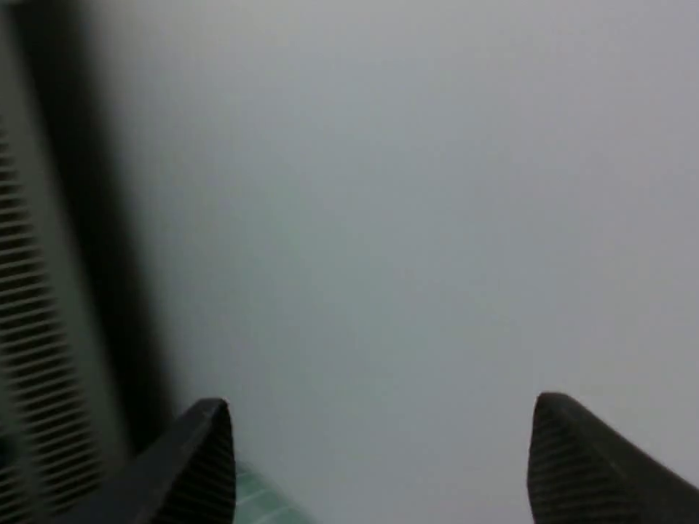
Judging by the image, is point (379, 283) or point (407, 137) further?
point (379, 283)

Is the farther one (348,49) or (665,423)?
(348,49)

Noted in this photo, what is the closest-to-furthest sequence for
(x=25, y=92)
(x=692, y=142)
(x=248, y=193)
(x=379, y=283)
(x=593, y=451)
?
(x=593, y=451) → (x=692, y=142) → (x=379, y=283) → (x=248, y=193) → (x=25, y=92)

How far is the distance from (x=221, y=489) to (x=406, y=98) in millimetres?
304

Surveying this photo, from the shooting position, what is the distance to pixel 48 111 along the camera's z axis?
0.788m

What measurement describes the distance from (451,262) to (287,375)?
239 millimetres

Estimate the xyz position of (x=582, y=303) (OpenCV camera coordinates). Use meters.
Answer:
(0.116, 0.020, 0.327)

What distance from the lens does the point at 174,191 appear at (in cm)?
62.0

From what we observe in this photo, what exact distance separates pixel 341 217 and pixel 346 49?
0.110 meters

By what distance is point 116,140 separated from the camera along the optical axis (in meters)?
0.680

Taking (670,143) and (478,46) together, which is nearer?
(670,143)

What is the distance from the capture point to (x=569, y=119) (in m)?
0.305

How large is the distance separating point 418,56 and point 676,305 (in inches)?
7.24

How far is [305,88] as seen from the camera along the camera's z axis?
0.442 meters

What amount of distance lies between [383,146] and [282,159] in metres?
0.106

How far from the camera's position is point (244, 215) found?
0.545 metres

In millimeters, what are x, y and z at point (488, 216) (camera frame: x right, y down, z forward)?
(75, -25, 356)

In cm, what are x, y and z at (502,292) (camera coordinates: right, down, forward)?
(8.5, 1.7, 36.3)

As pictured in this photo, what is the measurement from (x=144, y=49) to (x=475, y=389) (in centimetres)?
40.5

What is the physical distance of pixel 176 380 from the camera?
2.485ft

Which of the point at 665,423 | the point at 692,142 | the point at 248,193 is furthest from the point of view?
the point at 248,193

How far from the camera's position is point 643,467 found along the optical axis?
0.088 meters

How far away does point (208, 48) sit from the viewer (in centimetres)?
51.1
